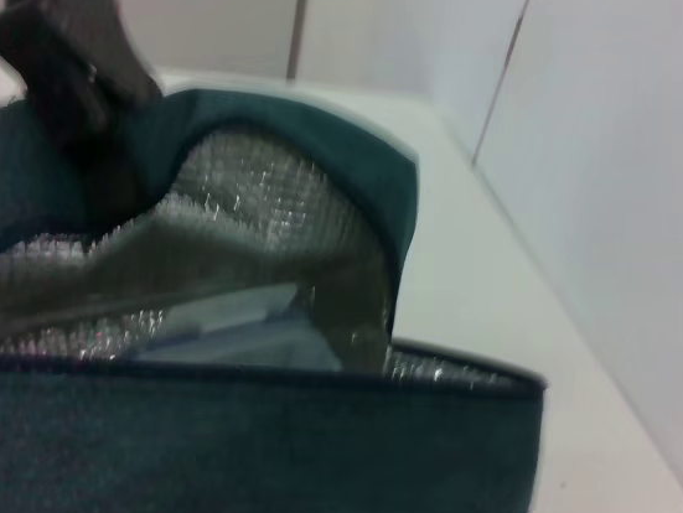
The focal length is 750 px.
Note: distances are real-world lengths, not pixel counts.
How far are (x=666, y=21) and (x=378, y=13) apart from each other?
541mm

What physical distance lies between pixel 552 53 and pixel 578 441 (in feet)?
0.966

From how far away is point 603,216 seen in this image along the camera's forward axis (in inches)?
21.07

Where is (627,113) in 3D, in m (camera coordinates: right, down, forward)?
(0.191, -0.096, 0.503)

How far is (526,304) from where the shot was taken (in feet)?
1.862

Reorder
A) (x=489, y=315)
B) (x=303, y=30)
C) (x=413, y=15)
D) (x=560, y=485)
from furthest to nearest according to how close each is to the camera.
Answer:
(x=303, y=30) → (x=413, y=15) → (x=489, y=315) → (x=560, y=485)

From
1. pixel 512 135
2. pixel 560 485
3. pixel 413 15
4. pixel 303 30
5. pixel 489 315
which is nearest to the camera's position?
pixel 560 485

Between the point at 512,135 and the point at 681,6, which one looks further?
the point at 512,135

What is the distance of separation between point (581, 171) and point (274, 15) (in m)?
1.027

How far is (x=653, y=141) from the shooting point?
1.579 ft

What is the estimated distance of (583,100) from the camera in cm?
54.6

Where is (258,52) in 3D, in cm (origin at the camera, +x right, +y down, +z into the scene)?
(-16.2, -40.0, 149.5)

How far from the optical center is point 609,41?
0.516m

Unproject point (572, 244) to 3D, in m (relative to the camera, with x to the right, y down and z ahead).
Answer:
(0.177, -0.009, 0.575)

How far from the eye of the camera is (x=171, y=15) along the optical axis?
1440 mm

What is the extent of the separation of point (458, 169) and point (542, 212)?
0.117 meters

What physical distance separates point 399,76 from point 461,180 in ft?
0.828

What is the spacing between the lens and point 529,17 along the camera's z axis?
609mm

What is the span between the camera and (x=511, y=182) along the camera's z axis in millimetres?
654

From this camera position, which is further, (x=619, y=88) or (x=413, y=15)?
(x=413, y=15)

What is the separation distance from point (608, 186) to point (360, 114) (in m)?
0.299

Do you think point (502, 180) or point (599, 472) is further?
point (502, 180)

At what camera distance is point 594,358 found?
53.2 cm
